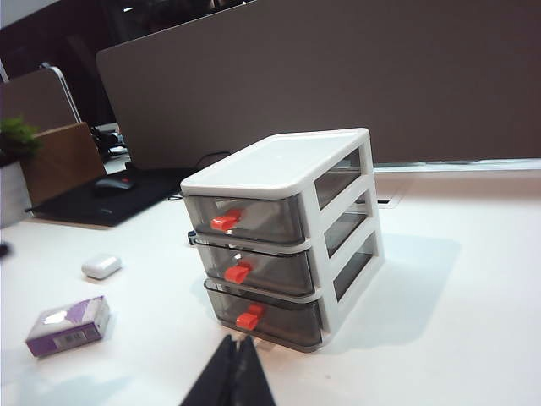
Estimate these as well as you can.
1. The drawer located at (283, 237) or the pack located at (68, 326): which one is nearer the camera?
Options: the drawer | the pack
the drawer
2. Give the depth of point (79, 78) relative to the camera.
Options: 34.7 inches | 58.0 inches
58.0 inches
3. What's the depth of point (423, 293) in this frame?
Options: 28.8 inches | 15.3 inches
15.3 inches
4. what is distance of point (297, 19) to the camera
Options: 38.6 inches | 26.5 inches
26.5 inches
